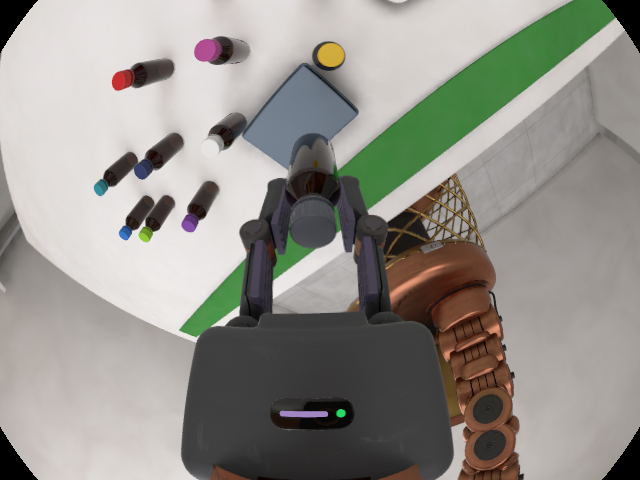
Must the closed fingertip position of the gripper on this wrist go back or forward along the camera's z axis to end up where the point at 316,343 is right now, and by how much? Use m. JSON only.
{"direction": "back", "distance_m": 0.082}

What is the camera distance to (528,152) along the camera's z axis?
2.968 ft

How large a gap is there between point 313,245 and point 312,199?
2.2 cm

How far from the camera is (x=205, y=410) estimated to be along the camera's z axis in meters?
0.038

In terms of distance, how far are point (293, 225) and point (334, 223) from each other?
1.8 cm

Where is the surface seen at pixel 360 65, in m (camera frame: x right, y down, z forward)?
(0.049, -0.212, 0.210)

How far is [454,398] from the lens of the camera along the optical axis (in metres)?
0.421

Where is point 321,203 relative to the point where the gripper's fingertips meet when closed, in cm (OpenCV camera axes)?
(0.4, 0.5, -3.5)

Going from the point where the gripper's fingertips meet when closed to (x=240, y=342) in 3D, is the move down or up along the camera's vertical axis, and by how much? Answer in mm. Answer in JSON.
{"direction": "down", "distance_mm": 48}

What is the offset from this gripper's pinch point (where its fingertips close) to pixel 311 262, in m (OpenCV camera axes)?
(-0.014, 0.068, 0.334)

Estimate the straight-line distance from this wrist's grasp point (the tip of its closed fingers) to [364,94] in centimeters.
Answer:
20.3

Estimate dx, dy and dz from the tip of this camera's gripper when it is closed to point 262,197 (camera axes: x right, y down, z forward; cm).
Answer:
(-8.9, -4.8, 21.4)

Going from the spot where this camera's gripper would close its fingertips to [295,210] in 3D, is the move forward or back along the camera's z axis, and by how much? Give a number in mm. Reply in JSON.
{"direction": "back", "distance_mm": 34}

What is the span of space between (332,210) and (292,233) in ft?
0.071

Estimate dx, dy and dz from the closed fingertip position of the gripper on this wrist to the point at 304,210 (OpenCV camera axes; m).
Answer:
(-0.003, 0.008, -0.038)

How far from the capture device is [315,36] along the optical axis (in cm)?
18.3

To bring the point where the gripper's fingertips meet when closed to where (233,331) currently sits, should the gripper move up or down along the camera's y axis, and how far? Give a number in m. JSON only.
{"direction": "down", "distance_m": 0.047}

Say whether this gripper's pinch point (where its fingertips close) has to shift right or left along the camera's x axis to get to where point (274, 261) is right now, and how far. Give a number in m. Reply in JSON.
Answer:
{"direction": "left", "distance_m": 0.020}

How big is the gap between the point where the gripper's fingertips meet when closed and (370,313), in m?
0.077

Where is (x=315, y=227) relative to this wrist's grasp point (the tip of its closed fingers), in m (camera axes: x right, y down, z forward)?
(0.002, 0.016, -0.036)
